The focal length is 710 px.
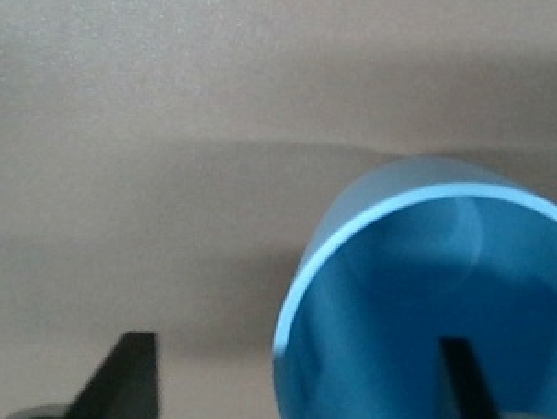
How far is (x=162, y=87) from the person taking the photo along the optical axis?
249mm

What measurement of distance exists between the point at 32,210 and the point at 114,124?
44 millimetres

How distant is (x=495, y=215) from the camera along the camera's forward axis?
0.238m

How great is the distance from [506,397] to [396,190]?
0.244 ft

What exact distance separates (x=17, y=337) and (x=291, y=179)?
0.117 m

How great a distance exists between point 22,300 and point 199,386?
7.1 cm

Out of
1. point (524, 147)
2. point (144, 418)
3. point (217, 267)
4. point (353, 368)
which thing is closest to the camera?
point (144, 418)

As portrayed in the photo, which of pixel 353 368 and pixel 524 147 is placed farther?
pixel 524 147

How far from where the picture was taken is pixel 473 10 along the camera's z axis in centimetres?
23.2

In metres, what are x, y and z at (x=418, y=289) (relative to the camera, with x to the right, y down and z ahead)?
(0.050, 0.028, 0.257)

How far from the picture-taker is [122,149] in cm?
25.5

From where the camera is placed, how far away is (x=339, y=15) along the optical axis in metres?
0.237

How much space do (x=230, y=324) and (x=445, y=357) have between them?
129 millimetres

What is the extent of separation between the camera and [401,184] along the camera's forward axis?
17.3cm

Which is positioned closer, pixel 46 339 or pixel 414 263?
pixel 414 263

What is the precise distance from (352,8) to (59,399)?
17.9cm

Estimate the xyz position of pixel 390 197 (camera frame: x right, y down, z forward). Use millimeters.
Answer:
(25, -3, 157)

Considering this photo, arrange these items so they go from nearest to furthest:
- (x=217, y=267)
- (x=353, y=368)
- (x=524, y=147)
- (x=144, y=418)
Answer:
(x=144, y=418), (x=353, y=368), (x=524, y=147), (x=217, y=267)

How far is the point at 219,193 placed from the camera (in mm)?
256

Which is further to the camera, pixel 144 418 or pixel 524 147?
pixel 524 147

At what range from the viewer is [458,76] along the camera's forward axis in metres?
0.238

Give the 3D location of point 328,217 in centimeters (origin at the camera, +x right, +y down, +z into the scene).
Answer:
(1.4, 0.2, 20.4)

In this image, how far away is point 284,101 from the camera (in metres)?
0.246
